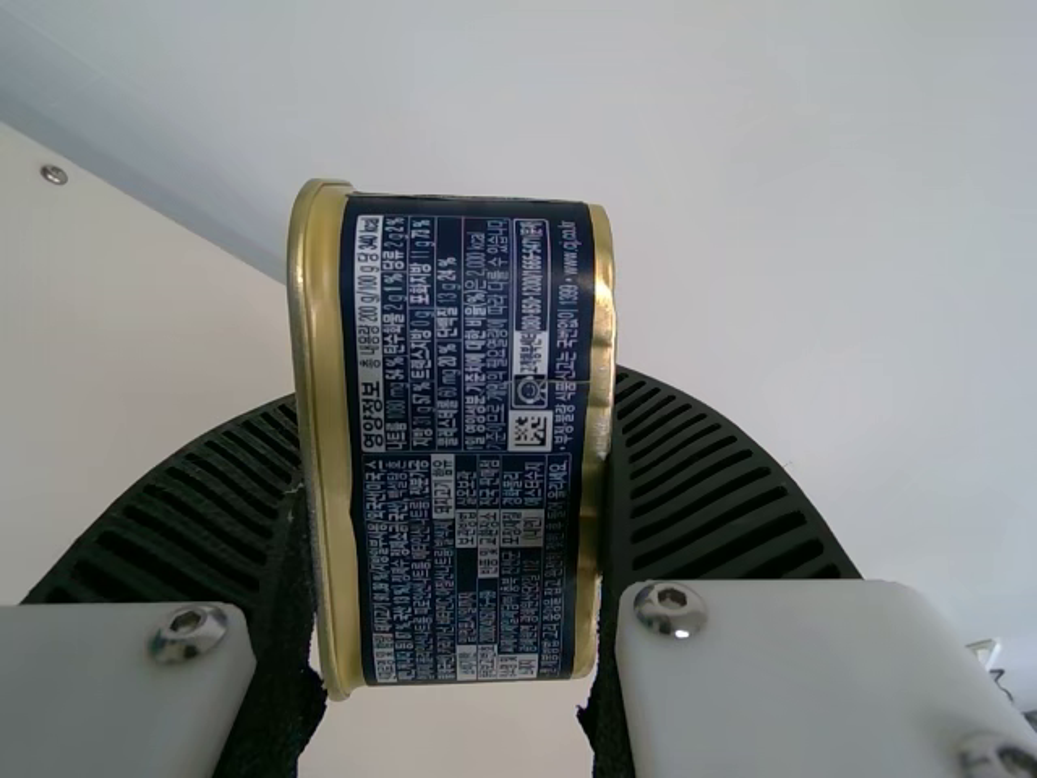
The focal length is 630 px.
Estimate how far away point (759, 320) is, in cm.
57.7
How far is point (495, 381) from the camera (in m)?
0.097
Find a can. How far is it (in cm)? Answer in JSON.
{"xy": [456, 316], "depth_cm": 9.4}
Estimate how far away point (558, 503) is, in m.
0.103
